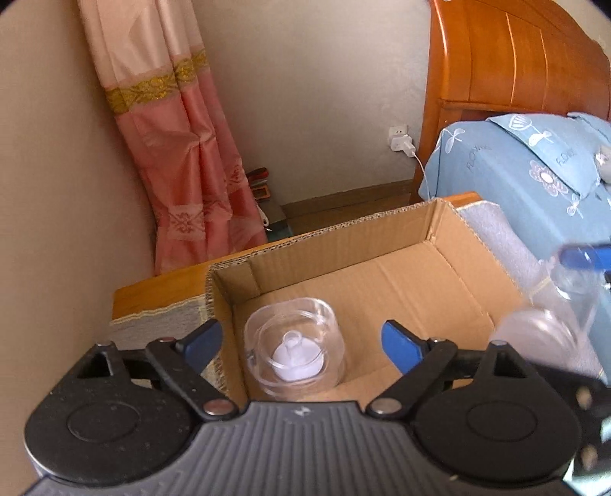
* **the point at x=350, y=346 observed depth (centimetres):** 24.6
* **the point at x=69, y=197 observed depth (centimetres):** 31.5
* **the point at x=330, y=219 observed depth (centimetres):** 114.6
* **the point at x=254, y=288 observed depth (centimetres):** 27.5
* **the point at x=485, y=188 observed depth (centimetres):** 67.0
